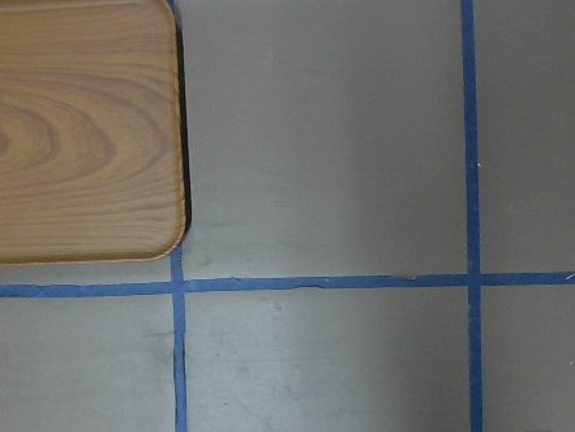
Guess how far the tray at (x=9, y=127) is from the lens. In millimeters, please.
501 mm

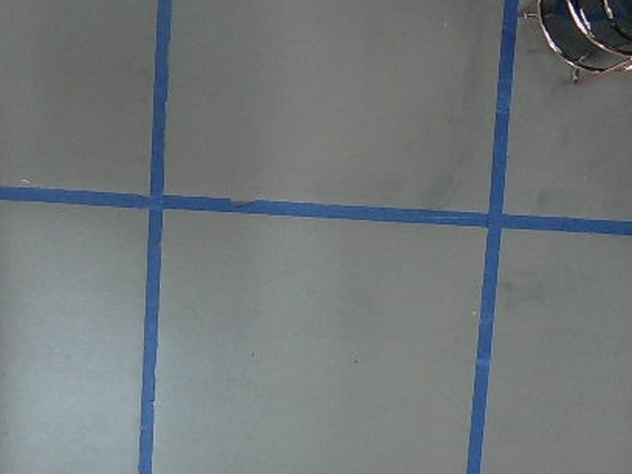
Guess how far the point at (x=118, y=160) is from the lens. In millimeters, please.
524 mm

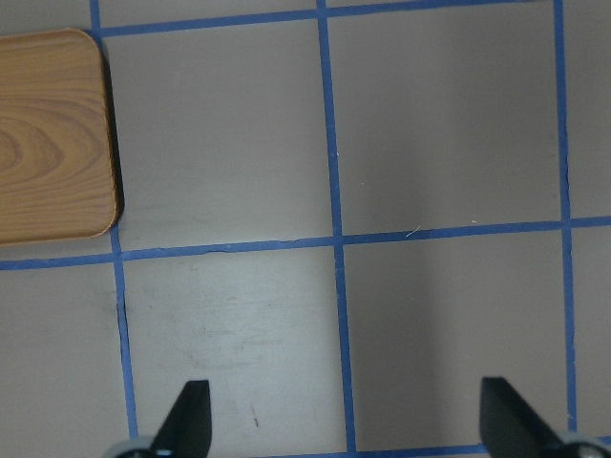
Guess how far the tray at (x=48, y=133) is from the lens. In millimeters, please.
474 mm

